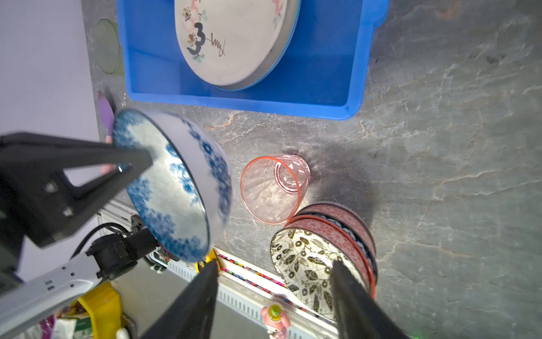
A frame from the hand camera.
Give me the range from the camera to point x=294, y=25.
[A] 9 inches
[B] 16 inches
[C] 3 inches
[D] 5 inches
A
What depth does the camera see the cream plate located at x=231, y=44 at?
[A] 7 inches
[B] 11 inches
B
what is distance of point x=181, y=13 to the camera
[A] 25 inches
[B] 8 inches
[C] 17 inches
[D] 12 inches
D
